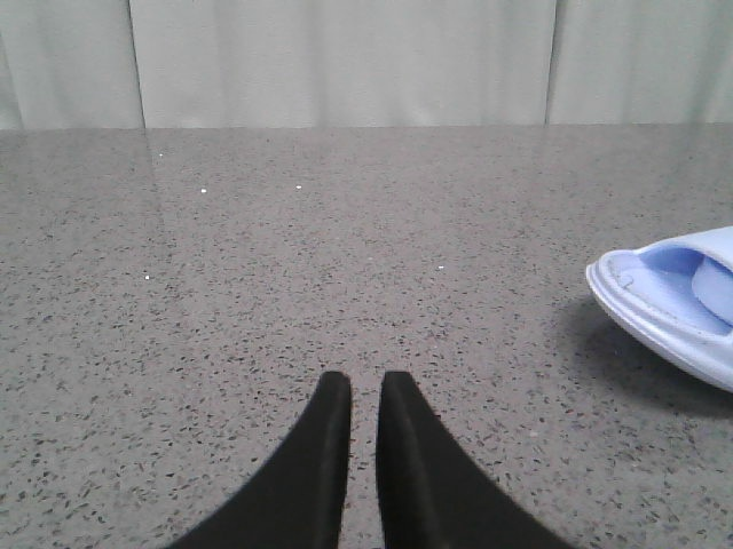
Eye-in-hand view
<question>Please tell me the depth of the point at (570, 399) as seen from the camera. Report lengths in cm.</question>
<answer>23.0 centimeters</answer>
<question>Tell me whether the point at (76, 269) is closer to the camera than the point at (593, 494).</question>
<answer>no</answer>
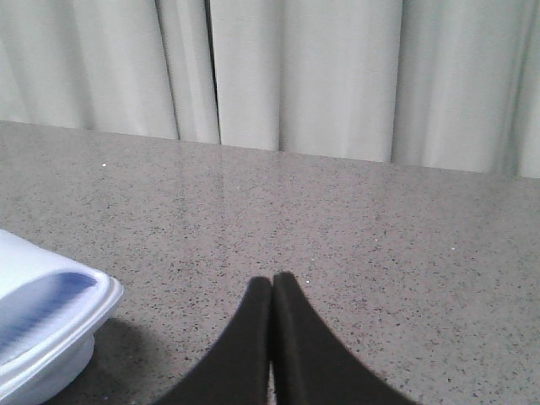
<question>Please tell me the depth of the point at (146, 276) as seen from the camera. Report lengths in cm.</question>
<answer>37.6 centimeters</answer>
<question>Tell me whether the point at (73, 328) is closer to the camera than the point at (230, 155).</question>
<answer>yes</answer>
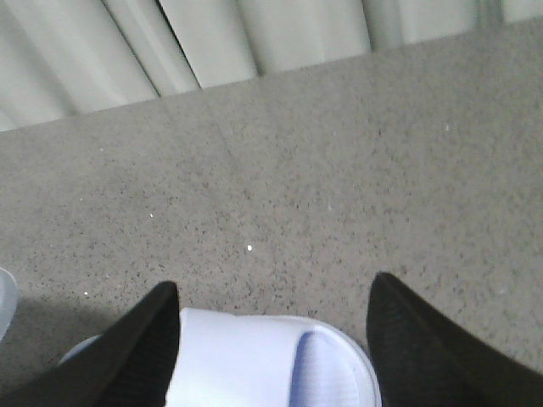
<question>Please tell me the depth of the point at (125, 172) as seen from the camera. Report lengths in cm.</question>
<answer>54.5 centimeters</answer>
<question>Tell me whether the point at (214, 228) is closer to the camera than the point at (333, 387).</question>
<answer>no</answer>
